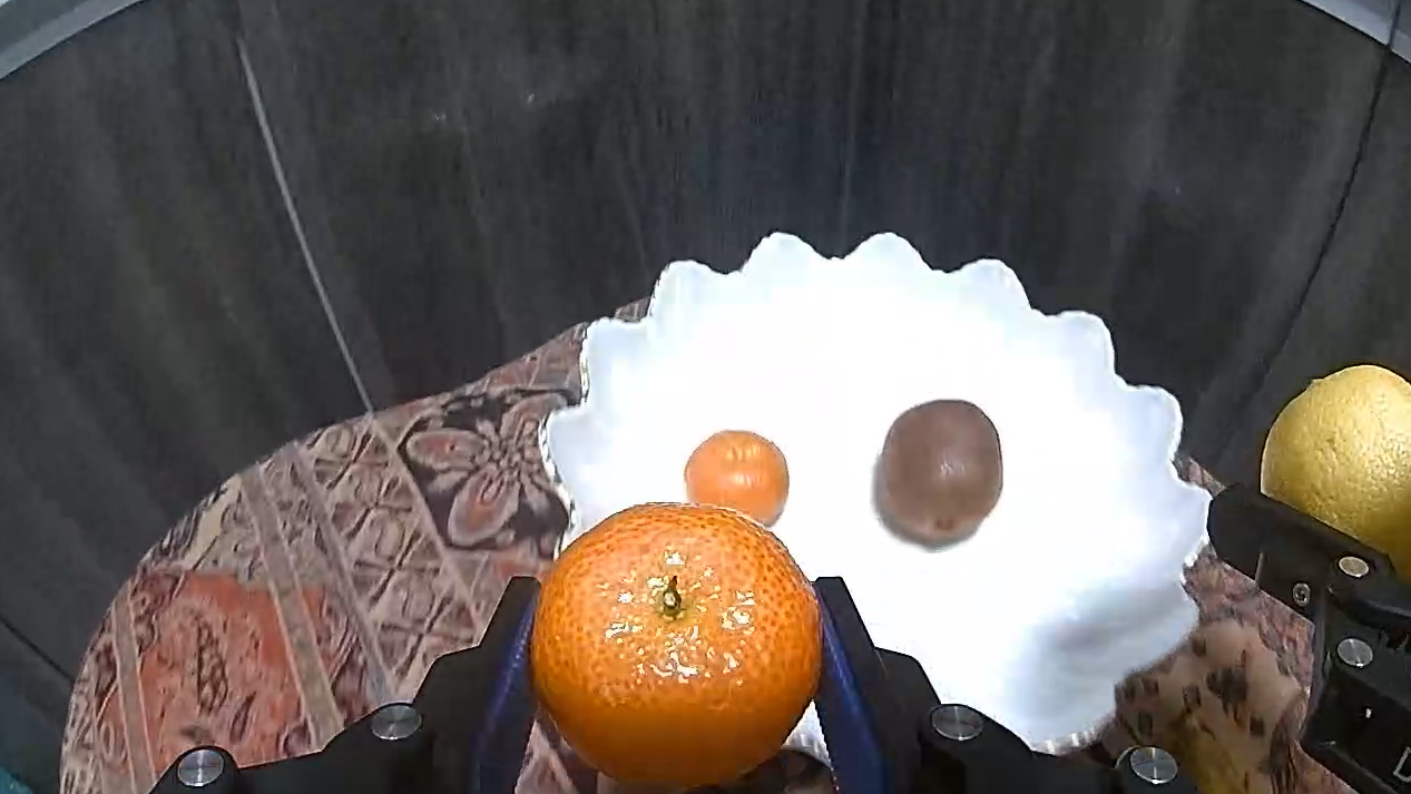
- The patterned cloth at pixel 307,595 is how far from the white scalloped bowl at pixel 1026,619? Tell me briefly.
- approx 325 millimetres
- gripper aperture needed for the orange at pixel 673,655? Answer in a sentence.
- My estimate is 41 millimetres.
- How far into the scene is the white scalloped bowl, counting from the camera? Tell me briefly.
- Maybe 258 millimetres.
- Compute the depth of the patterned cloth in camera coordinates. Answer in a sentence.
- That's 284 millimetres.
